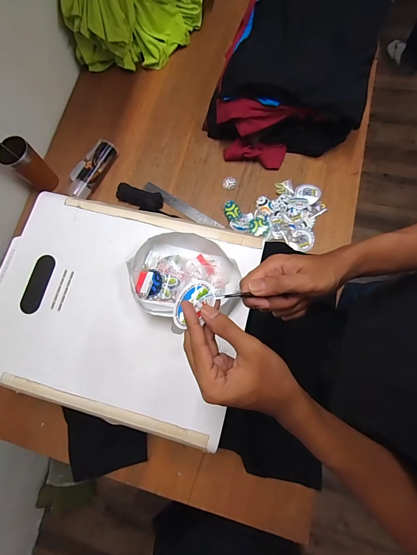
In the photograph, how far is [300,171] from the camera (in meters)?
0.796

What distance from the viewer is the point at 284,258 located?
346 millimetres

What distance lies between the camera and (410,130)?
163.2cm

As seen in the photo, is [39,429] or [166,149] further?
[166,149]

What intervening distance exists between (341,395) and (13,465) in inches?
67.71

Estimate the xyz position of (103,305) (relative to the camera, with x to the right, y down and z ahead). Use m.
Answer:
(-0.206, 0.056, 0.582)

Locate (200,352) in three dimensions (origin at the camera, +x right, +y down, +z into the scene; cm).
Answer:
(-0.7, 7.4, 28.9)

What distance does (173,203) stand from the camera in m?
0.803

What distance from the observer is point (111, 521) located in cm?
136.3

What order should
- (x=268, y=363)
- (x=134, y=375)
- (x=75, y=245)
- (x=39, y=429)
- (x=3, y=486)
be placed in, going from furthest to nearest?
(x=3, y=486) > (x=39, y=429) > (x=75, y=245) > (x=134, y=375) > (x=268, y=363)

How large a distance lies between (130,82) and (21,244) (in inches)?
24.37

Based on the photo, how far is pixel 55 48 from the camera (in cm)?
88.5

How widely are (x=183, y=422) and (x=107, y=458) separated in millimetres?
271

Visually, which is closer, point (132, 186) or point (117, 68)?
point (132, 186)

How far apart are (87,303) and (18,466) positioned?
55.75 inches

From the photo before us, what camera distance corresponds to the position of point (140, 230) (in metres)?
0.602

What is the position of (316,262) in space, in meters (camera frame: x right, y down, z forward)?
(0.124, -0.017, 0.339)

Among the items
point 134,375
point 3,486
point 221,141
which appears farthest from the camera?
point 3,486

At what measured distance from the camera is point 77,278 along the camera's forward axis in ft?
1.951

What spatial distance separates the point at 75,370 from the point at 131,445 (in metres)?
0.234

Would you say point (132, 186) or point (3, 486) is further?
point (3, 486)

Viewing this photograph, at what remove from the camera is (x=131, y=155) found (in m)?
0.849

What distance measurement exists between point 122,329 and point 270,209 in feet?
1.528
